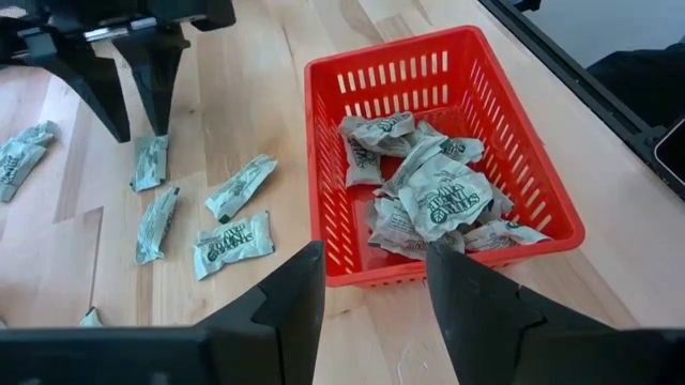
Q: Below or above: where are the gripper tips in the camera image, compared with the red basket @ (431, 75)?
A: Below.
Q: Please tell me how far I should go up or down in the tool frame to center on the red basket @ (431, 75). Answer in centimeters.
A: Up by 5.2cm.
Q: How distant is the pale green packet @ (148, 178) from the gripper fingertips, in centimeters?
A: Around 23.4cm.
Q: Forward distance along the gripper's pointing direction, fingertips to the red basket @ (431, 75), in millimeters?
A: Around 152mm.
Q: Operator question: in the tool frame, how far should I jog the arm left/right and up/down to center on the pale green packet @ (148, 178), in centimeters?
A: Left by 16.6cm; down by 2.5cm.
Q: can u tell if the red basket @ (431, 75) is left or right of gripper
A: Right.
